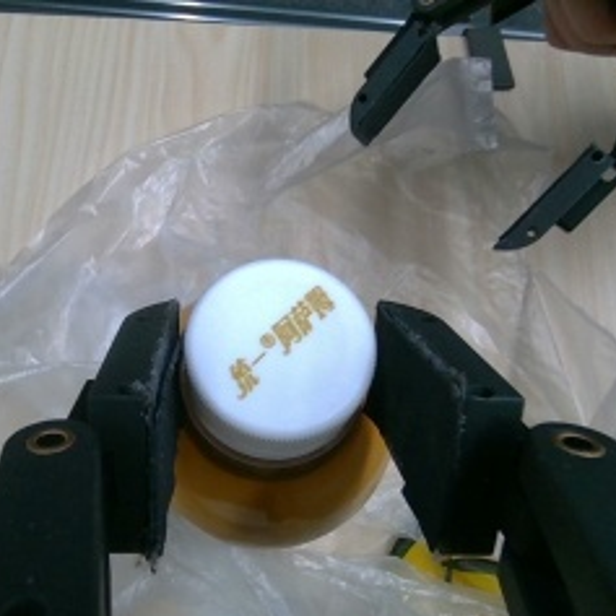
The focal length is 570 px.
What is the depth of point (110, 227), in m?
0.270
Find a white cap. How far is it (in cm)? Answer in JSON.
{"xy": [279, 331], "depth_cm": 9.0}
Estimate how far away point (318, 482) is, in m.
0.098
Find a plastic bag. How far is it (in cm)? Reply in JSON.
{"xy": [258, 188], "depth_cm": 28.2}
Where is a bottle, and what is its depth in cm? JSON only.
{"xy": [279, 456], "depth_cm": 9.0}
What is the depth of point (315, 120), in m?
0.293
